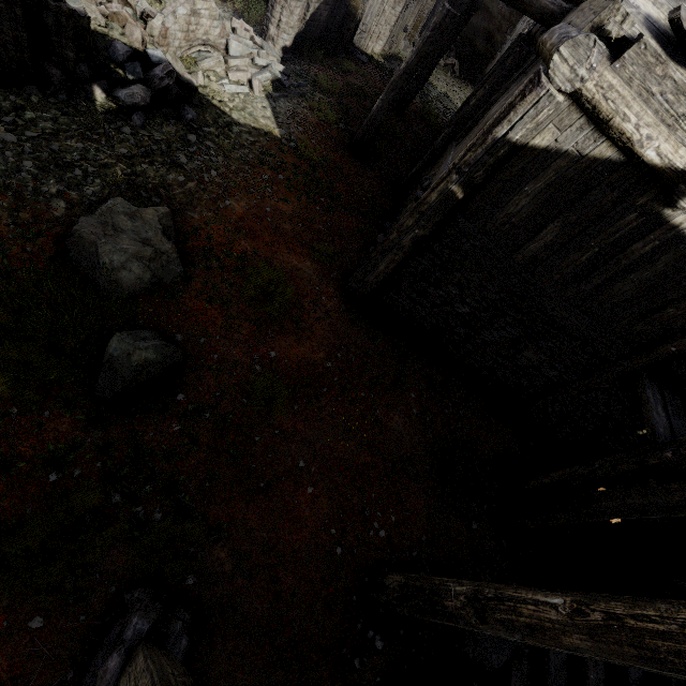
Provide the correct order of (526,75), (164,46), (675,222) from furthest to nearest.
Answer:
(164,46), (526,75), (675,222)

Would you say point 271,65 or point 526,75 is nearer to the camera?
point 526,75

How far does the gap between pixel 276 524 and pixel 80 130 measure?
26.1 ft

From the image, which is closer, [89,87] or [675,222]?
[675,222]

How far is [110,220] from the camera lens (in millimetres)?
5699

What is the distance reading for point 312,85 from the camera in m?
11.3

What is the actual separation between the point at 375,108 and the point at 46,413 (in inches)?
404

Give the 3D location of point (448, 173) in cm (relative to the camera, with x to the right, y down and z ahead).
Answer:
(172, -276, 557)

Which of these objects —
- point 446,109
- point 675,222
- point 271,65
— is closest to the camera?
point 675,222

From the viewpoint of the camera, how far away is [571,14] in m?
6.14

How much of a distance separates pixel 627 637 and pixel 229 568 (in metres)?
4.24

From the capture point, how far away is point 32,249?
5203mm

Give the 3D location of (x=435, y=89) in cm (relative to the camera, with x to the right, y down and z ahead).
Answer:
(484, -1323, 1791)

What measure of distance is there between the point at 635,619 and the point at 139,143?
9.78 meters

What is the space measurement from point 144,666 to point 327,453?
146 inches

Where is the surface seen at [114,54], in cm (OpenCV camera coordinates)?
(-477, -603, 716)

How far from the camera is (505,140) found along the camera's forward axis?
16.4ft

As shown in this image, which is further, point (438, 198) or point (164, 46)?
point (164, 46)

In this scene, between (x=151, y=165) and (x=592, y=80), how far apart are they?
7.47m

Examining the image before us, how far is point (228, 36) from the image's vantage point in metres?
9.35

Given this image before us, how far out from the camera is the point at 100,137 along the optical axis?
664 centimetres

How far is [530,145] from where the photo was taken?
5.17m

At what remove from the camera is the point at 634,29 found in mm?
4316
